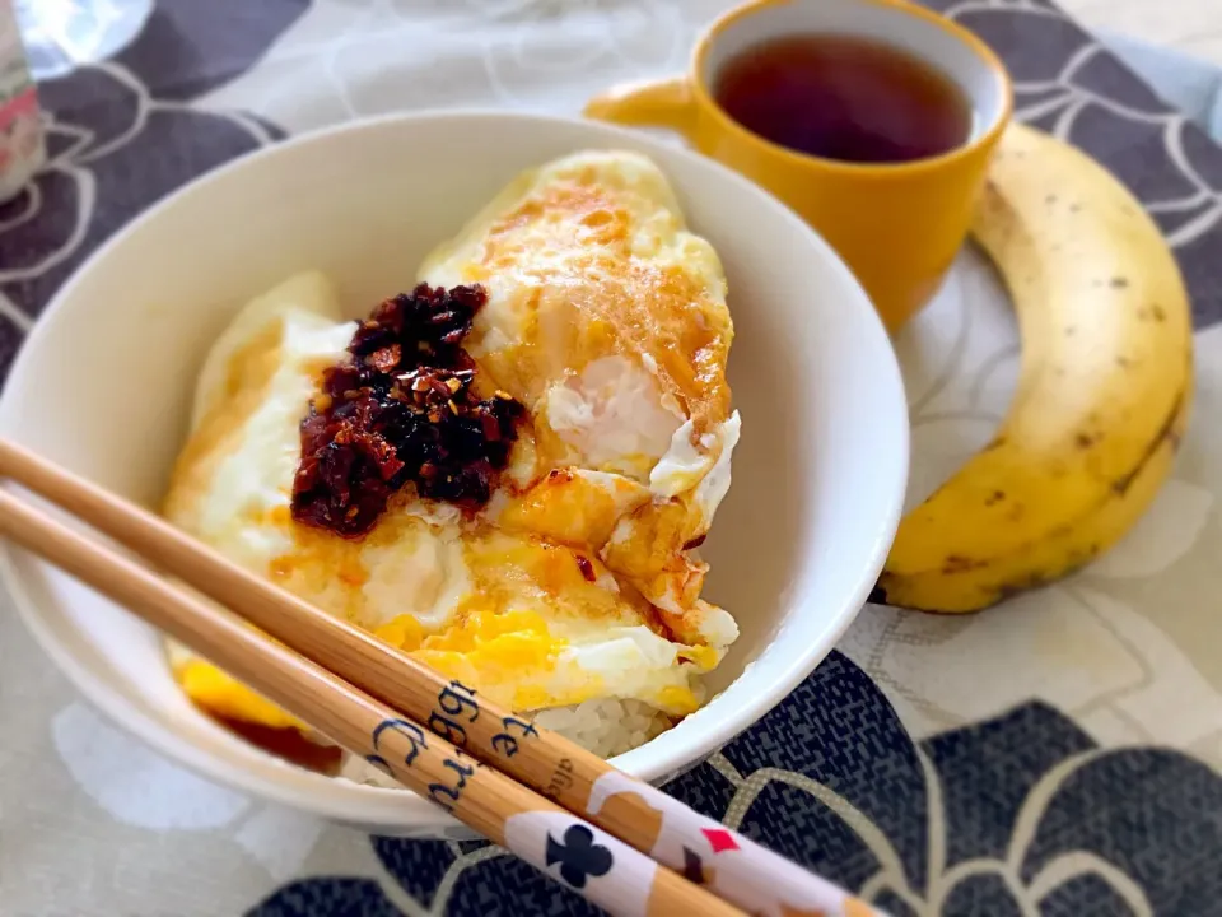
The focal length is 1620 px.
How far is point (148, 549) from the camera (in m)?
0.316
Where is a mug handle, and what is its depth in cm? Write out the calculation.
Location: (647, 105)
Opposite edges: (586, 103), (695, 106)
Apparent size = sqrt((695 - 586)^2 + (106 - 103)^2) = 109 px
True size ≈ 2.7 cm
Distance = focal length * true size / apparent size = 1620 * 2.7 / 109 = 40.1 cm
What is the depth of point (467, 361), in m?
0.347
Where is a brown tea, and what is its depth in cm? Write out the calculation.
Location: (843, 98)
Opposite edges: (718, 78), (970, 119)
Apparent size = sqrt((970 - 718)^2 + (119 - 78)^2) = 255 px
True size ≈ 6.5 cm
Distance = focal length * true size / apparent size = 1620 * 6.5 / 255 = 41.3 cm
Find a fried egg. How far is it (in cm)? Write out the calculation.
Location: (561, 488)
Opposite edges: (185, 687), (724, 305)
Apparent size = sqrt((724 - 185)^2 + (687 - 305)^2) = 661 px
True size ≈ 13.8 cm
Distance = focal length * true size / apparent size = 1620 * 13.8 / 661 = 33.8 cm
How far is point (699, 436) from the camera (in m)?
0.337
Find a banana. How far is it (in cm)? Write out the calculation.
Location: (1063, 390)
Opposite edges: (998, 600), (1113, 180)
Apparent size = sqrt((1113 - 998)^2 + (600 - 180)^2) = 435 px
True size ≈ 10.3 cm
Distance = focal length * true size / apparent size = 1620 * 10.3 / 435 = 38.4 cm
